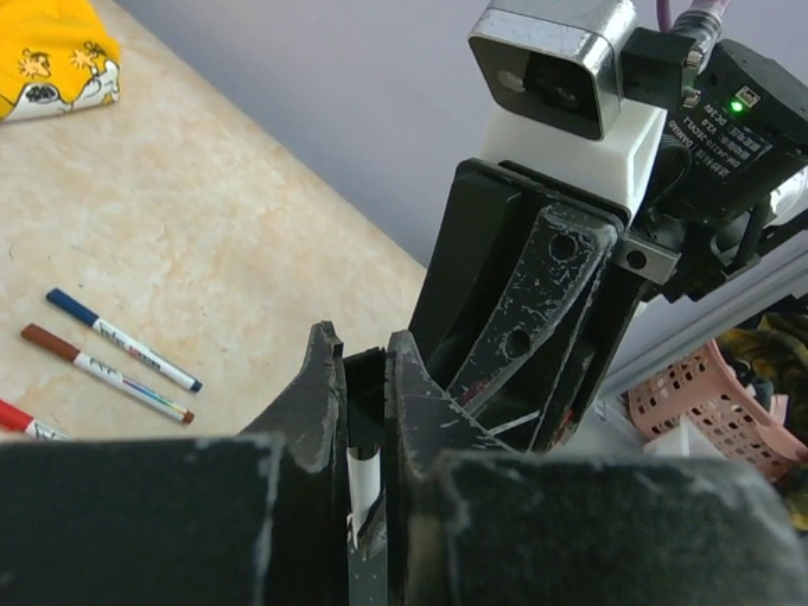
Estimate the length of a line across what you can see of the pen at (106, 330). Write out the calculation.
Real span: about 14.1 cm
Edge pixels: (48, 292), (197, 389)
Span in pixels = sqrt((197 - 48)^2 + (389 - 292)^2) = 178 px
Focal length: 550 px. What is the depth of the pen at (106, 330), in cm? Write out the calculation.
Distance = focal length * real span / span in pixels = 550 * 14.1 / 178 = 43.6 cm
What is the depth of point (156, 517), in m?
0.031
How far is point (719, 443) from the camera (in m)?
0.791
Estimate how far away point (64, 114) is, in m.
0.570
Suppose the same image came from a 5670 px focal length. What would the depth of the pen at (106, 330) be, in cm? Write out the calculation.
Distance = focal length * real span / span in pixels = 5670 * 14.1 / 178 = 449.1 cm
